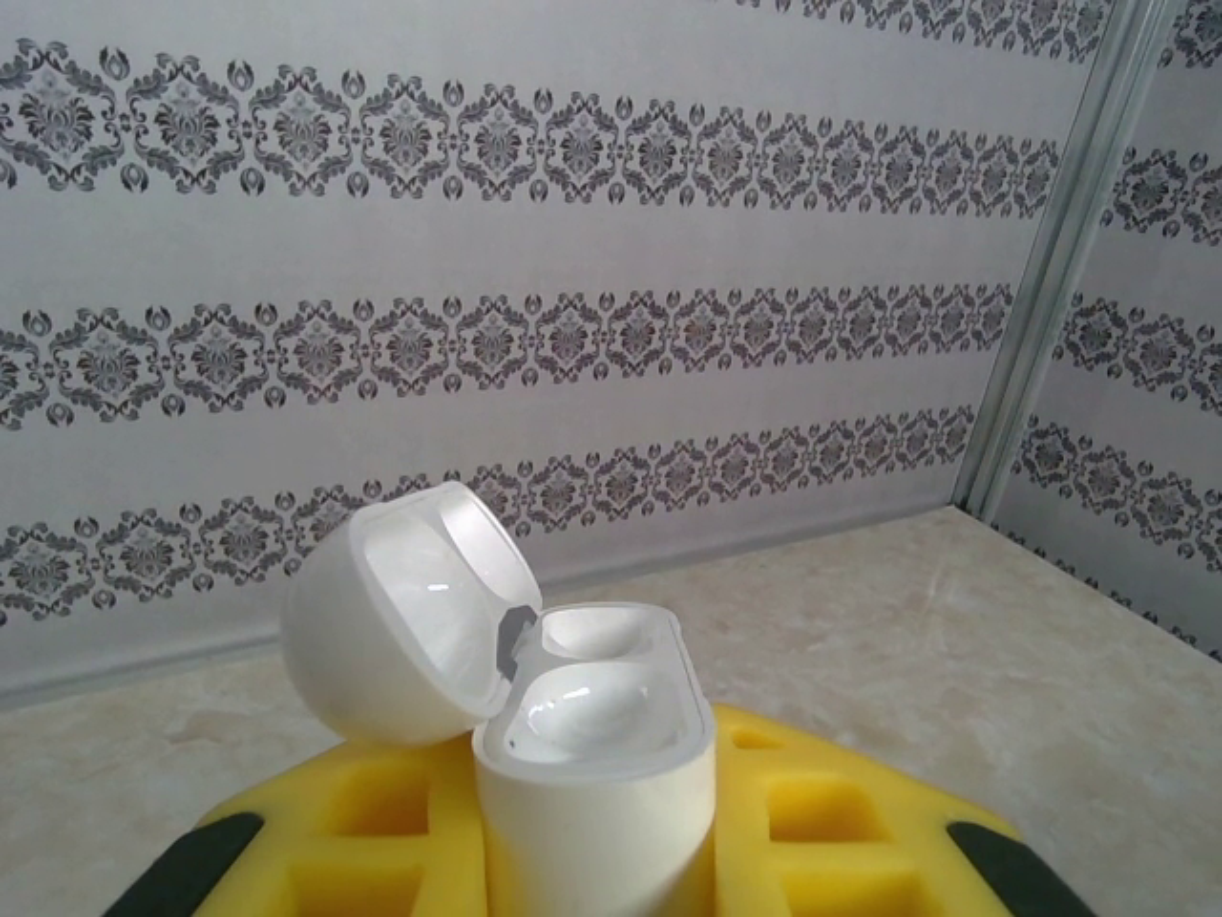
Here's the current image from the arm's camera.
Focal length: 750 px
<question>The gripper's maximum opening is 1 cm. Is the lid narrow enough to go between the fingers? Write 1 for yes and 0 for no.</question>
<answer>0</answer>
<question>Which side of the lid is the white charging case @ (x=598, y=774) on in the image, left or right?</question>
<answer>Right.</answer>
